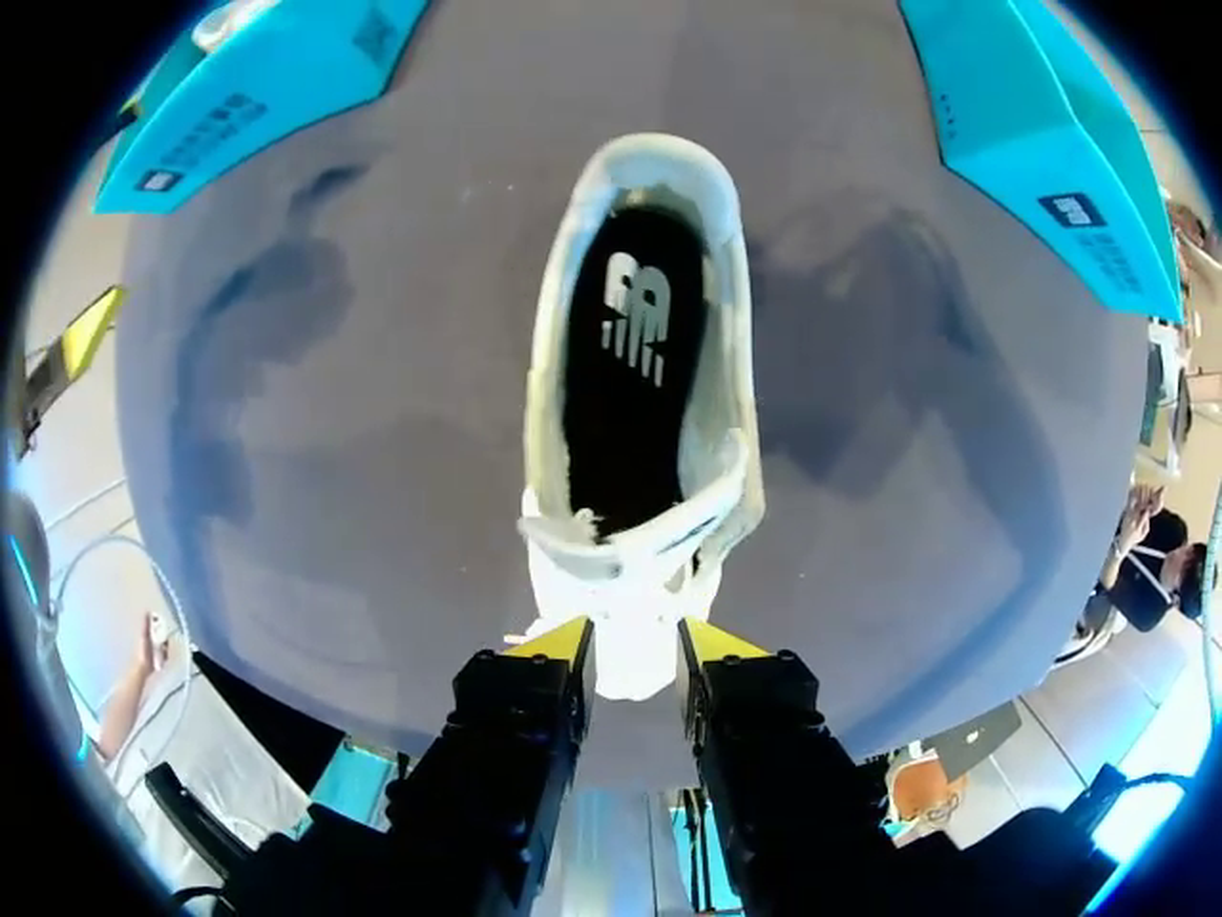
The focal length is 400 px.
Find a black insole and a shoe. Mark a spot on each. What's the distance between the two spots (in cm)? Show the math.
Black insole: at (634, 348), depth ~ 17.6 cm
Shoe: at (631, 234), depth ~ 15.7 cm
Gap across the image ~ 5.0 cm
Depth gap = 17.6 - 15.7 = 1.9 cm
Total distance = sqrt(gap across the image**2 + depth gap**2) = sqrt(5.0**2 + 1.9**2) = 5.3 cm
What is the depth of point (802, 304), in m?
0.21
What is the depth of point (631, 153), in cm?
8.2
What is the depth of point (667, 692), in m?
0.30
